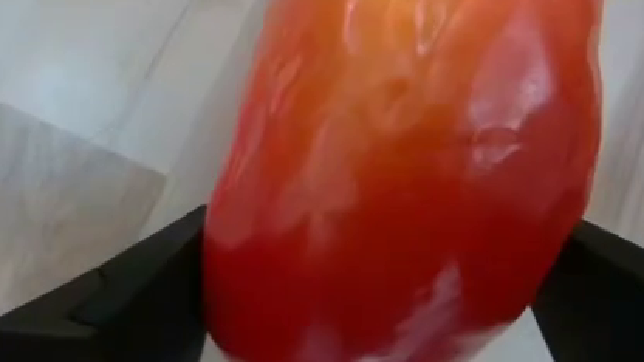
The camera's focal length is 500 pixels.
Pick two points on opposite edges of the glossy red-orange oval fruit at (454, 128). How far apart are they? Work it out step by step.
Real size: about 5.5 cm
Edges: (243, 105), (598, 145)
Apparent size = sqrt((598 - 243)^2 + (145 - 105)^2) = 357 px
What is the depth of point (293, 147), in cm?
7.1
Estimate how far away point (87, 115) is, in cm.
11.5
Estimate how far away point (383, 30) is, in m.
0.069
